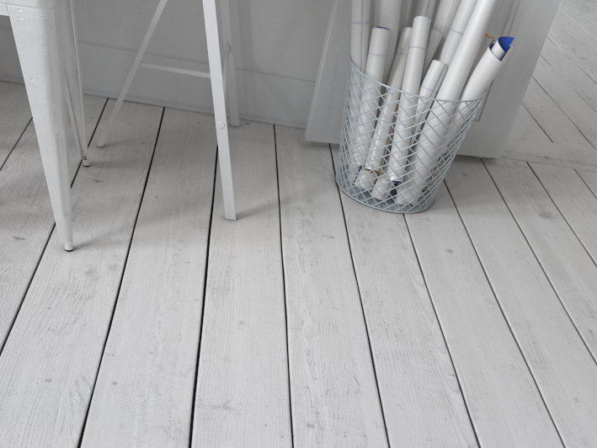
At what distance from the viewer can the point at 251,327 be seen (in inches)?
59.2

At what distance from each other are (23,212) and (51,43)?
1.48 ft

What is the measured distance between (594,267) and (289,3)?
1.14 m

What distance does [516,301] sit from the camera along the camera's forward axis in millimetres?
1782

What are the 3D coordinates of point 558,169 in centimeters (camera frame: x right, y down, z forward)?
(88, -18, 254)

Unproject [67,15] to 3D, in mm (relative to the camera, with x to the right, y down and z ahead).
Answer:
(-519, -468, 1702)

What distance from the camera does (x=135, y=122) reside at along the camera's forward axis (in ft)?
7.26

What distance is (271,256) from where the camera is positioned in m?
1.74

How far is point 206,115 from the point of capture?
235 cm

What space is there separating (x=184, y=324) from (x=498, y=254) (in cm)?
90

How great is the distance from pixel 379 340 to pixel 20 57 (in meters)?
0.89

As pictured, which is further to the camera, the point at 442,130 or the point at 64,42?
the point at 442,130

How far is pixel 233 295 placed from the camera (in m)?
1.58

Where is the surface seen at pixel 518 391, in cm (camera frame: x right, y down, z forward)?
(44, 34, 149)

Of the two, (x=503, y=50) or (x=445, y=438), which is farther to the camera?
(x=503, y=50)

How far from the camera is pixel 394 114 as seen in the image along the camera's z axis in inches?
73.7

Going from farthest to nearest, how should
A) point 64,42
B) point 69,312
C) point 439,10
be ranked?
point 439,10, point 64,42, point 69,312

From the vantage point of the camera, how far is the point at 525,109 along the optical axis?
301 centimetres

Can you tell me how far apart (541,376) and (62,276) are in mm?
1014

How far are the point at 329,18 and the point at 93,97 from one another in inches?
30.1

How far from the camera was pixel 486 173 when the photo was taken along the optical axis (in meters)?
2.40

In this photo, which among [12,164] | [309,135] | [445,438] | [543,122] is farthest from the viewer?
[543,122]

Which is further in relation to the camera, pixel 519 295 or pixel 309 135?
pixel 309 135
